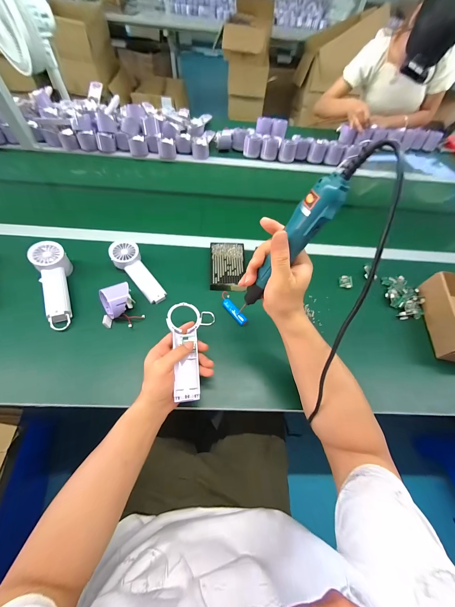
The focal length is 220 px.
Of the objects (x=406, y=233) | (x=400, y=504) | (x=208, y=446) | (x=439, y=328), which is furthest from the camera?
(x=406, y=233)

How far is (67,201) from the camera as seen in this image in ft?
3.292

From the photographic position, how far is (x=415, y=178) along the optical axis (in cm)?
120.5

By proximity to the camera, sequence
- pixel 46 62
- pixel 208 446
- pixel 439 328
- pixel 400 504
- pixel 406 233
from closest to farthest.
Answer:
pixel 400 504 → pixel 439 328 → pixel 208 446 → pixel 46 62 → pixel 406 233

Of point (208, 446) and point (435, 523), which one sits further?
point (435, 523)

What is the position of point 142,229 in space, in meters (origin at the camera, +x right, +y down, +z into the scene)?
(-0.451, -0.391, 1.169)

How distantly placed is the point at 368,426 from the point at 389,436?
111.1cm

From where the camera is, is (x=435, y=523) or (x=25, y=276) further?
(x=435, y=523)

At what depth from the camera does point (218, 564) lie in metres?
0.299

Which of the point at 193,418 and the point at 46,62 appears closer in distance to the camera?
the point at 193,418

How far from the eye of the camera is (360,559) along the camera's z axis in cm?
22.5

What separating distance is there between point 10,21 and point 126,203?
0.770 m

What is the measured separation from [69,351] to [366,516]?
2.939 feet

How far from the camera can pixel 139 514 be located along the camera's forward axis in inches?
16.61

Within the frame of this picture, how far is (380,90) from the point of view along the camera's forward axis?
108.6 cm

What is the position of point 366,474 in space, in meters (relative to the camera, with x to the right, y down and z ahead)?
(0.179, 0.221, 0.286)

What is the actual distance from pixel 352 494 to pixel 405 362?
1.275 ft

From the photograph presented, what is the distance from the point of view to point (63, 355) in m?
0.767

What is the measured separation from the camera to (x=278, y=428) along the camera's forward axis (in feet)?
1.804

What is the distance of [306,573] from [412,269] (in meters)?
1.011

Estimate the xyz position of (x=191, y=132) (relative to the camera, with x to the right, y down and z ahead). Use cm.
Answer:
(-14.5, -69.7, 90.0)

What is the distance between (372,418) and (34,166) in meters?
1.378

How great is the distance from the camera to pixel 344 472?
0.317 metres
